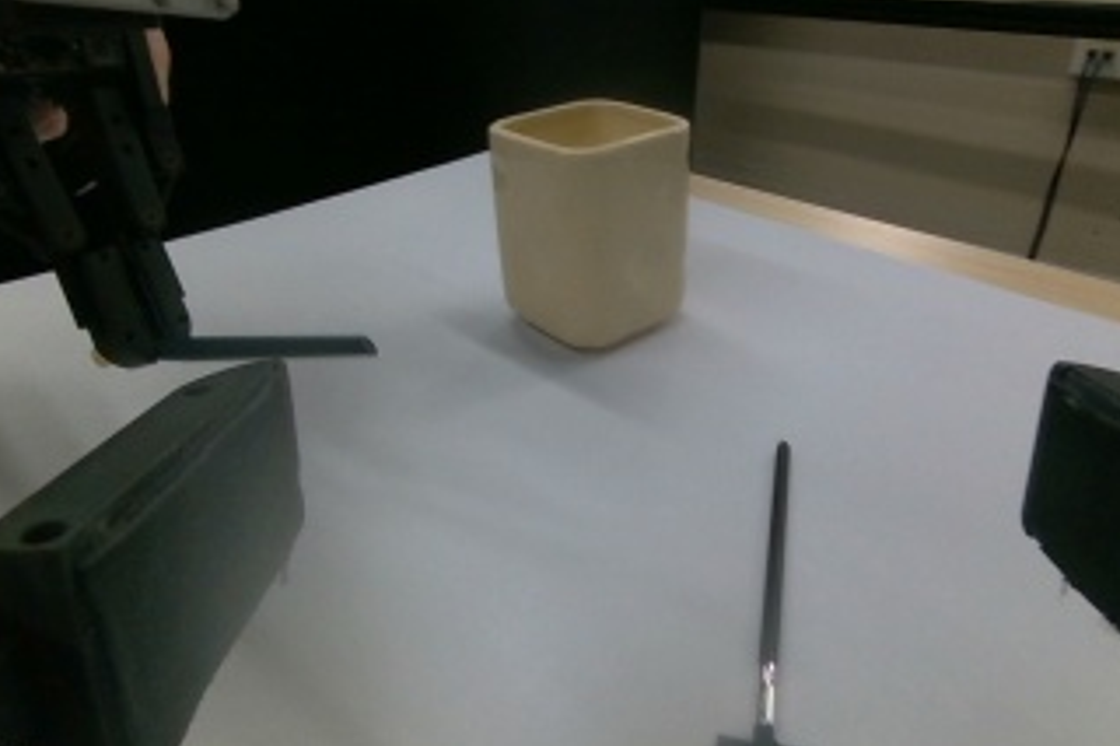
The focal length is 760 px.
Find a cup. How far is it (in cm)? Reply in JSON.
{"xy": [589, 222], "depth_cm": 35.9}
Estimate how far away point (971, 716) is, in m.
0.216
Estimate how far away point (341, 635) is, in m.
0.251
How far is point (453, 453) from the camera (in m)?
0.333
